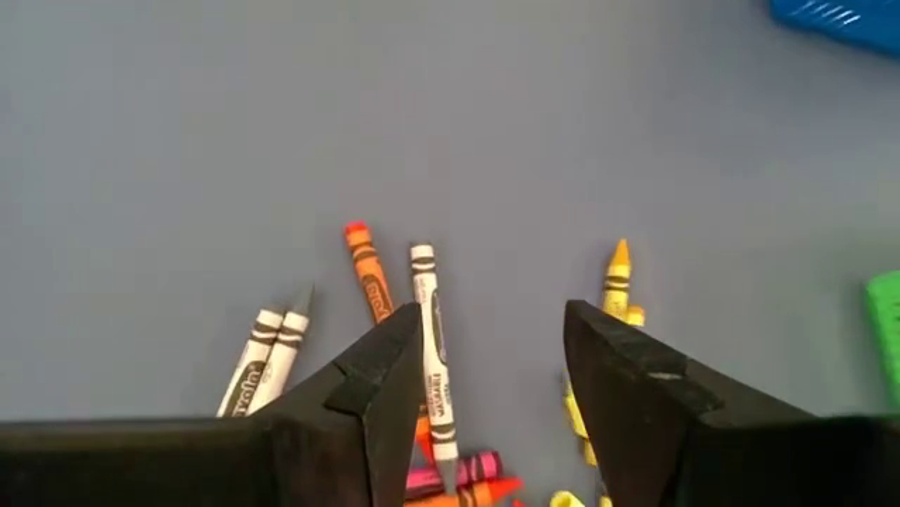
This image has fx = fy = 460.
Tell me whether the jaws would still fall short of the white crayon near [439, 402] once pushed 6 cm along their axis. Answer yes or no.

No

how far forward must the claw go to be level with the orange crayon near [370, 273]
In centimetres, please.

6.1

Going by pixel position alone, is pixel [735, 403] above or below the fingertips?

Below

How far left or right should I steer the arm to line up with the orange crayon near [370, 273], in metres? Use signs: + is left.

+0.040

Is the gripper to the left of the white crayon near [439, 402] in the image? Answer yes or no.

No

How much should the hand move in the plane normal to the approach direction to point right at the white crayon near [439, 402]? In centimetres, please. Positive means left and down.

(+1.4, +5.2)

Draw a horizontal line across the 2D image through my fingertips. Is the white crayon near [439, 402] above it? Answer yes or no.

No

